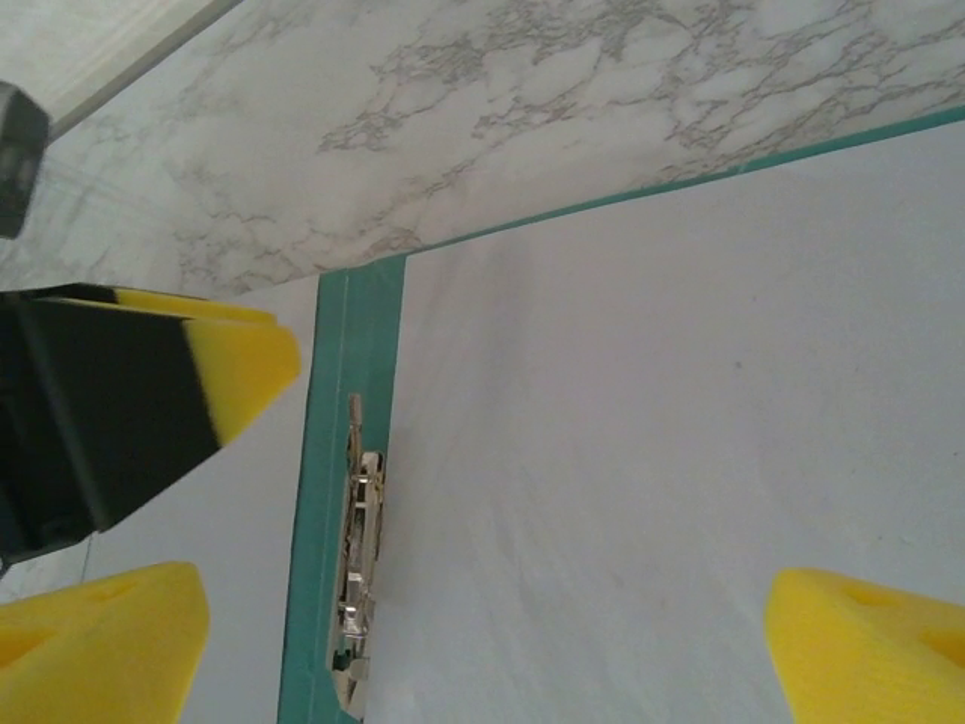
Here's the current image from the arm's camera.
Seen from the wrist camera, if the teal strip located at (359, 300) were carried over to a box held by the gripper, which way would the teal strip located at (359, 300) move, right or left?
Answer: right
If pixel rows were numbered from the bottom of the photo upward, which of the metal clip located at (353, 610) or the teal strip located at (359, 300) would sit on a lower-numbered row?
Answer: the metal clip
